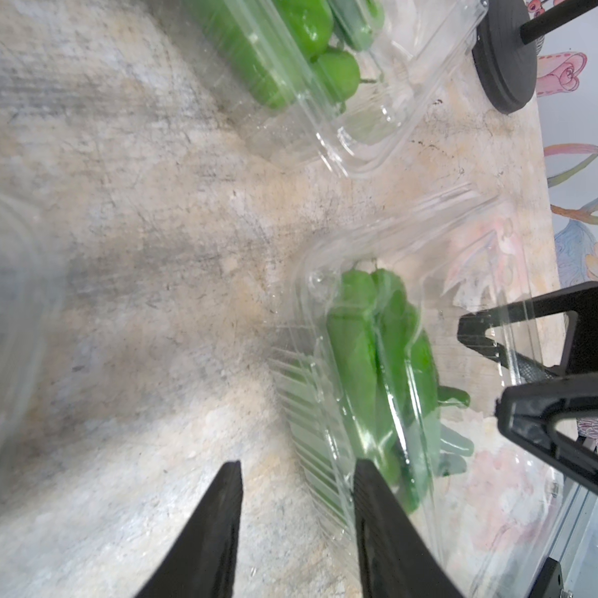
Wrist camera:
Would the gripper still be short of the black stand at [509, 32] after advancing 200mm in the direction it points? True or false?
True.
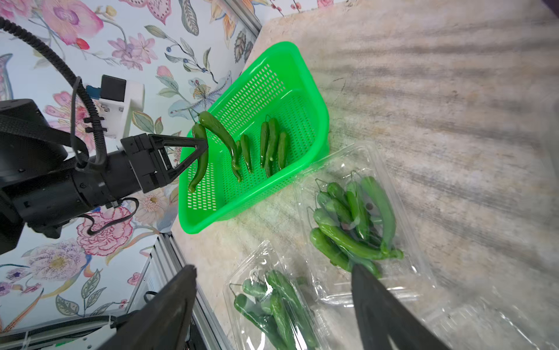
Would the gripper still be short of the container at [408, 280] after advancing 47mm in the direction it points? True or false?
True.
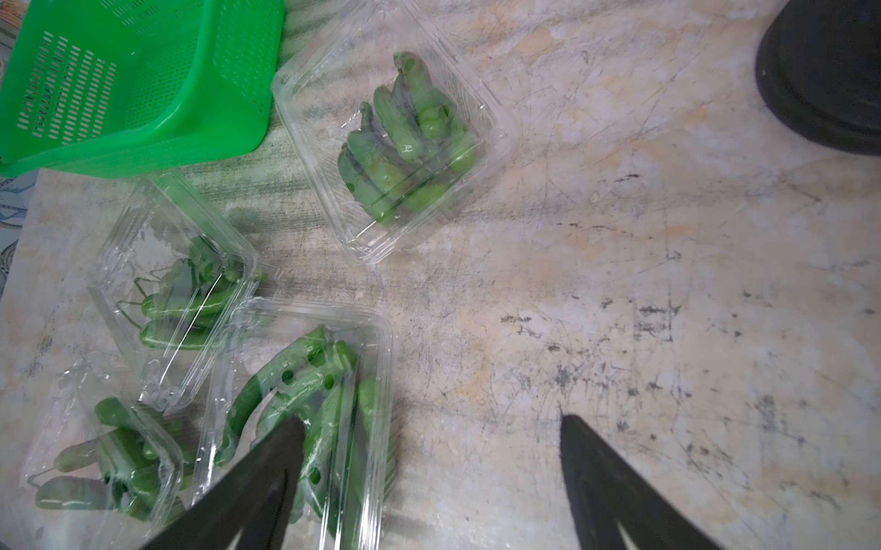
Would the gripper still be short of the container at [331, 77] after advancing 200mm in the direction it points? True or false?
True.
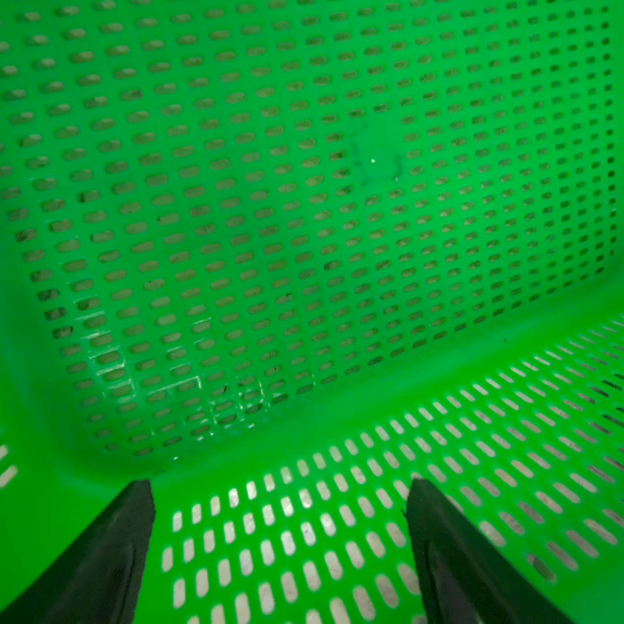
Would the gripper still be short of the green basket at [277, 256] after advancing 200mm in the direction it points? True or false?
False.
